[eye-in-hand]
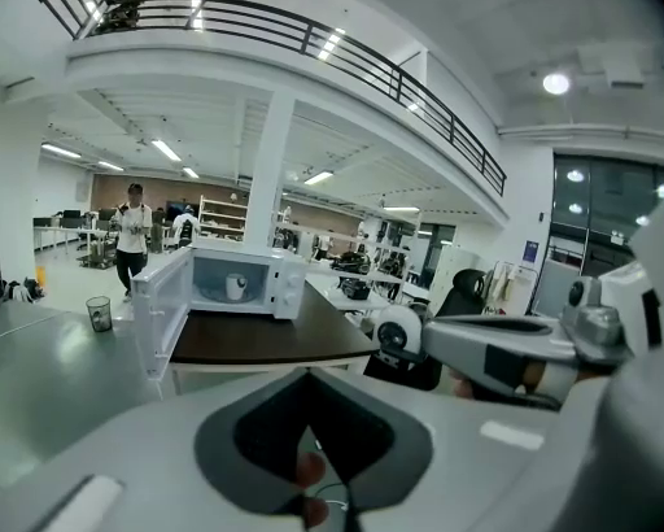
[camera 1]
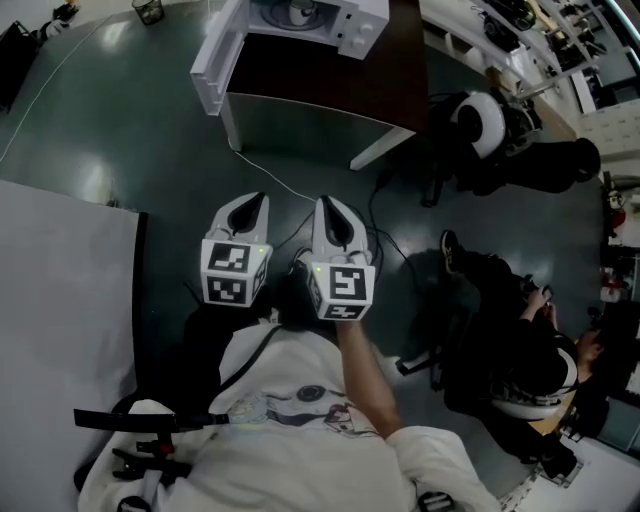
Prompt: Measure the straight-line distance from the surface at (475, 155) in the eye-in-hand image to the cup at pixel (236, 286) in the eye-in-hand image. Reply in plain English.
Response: I get 450cm.

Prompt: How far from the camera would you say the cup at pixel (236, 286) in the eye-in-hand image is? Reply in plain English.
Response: Roughly 68cm from the viewpoint.

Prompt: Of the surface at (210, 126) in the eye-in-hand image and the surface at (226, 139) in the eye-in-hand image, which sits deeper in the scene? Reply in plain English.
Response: That would be the surface at (226, 139) in the eye-in-hand image.

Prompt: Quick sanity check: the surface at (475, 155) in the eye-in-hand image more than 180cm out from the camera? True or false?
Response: True.

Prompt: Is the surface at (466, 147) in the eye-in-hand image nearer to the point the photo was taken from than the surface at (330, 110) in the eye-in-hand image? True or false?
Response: False.

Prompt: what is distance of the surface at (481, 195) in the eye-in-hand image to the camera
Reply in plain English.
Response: I'd estimate 305cm.

